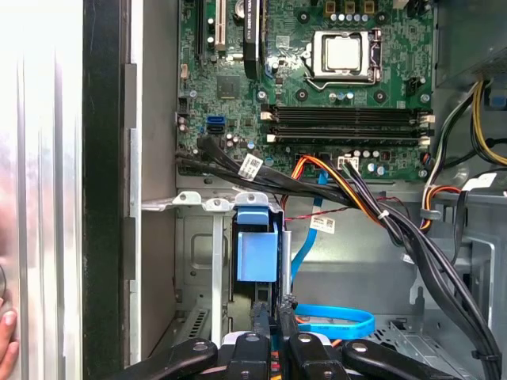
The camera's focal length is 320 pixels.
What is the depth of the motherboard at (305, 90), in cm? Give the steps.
Actual size ≈ 24.3 cm
Opposite edges: (179, 90), (431, 90)
Apparent size = 431 - 179 = 252 px
Distance from the camera = focal length · actual size / apparent size = 320 · 24.3 / 252 = 30.9 cm
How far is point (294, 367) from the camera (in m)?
0.098
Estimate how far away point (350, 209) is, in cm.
32.3
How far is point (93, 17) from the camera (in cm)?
14.7
